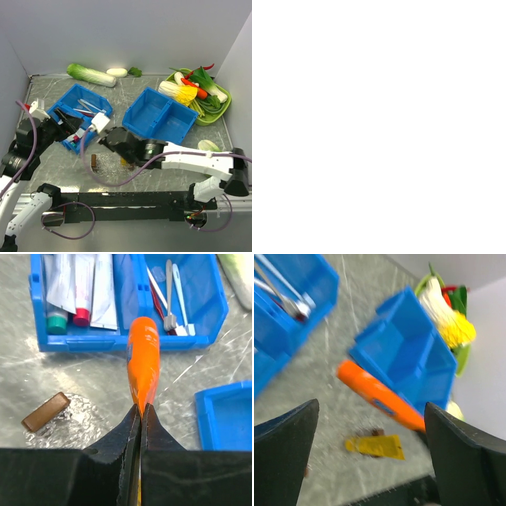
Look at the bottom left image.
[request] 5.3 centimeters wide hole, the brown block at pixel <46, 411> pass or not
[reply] Yes
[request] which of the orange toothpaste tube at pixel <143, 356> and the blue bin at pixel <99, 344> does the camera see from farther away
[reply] The blue bin
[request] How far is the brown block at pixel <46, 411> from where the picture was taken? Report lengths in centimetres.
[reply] 28.0 centimeters
